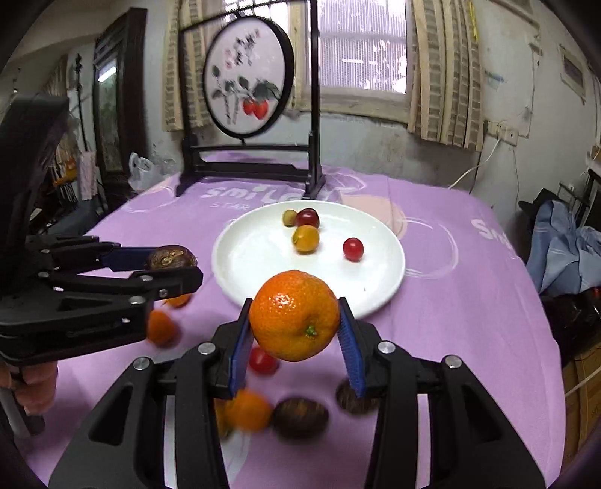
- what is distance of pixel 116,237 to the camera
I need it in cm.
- 36.8 centimeters
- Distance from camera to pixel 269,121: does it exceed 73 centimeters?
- no
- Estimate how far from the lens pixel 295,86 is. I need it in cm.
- 89.4 centimeters
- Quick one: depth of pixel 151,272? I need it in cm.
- 11.2 centimeters
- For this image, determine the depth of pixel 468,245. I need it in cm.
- 32.1 centimeters
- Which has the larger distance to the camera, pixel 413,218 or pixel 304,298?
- pixel 413,218
